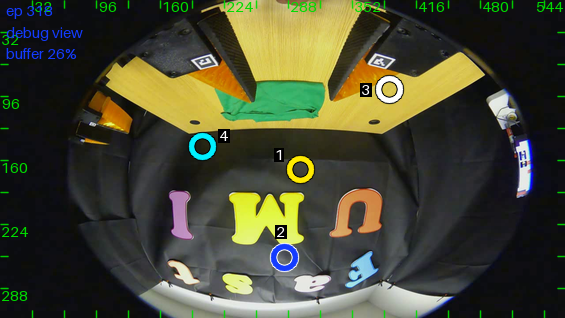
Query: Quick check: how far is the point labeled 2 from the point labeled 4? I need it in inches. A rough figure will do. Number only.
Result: 32
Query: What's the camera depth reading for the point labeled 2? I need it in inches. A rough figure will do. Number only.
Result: 23
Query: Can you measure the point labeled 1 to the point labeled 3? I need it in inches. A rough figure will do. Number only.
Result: 20
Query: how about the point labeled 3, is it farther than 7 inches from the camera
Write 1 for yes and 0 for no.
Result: 1
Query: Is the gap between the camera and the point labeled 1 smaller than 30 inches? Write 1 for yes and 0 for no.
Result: 1
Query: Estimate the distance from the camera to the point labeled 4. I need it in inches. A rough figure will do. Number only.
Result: 26
